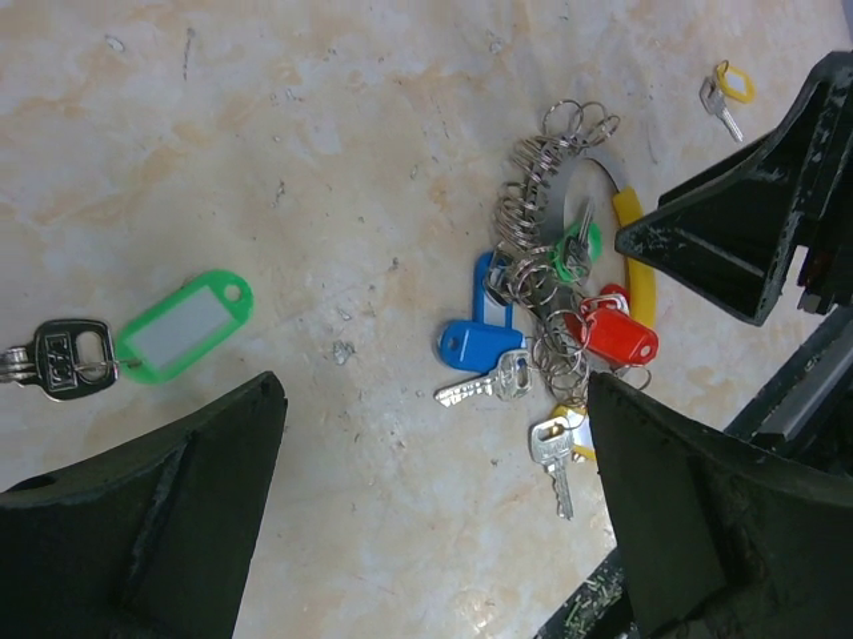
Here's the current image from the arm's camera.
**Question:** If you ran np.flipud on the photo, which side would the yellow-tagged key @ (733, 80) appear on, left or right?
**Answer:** right

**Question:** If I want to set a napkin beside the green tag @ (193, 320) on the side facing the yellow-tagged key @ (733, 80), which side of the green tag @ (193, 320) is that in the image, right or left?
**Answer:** right

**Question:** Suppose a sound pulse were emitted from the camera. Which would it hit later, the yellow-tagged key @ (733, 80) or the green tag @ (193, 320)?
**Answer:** the yellow-tagged key

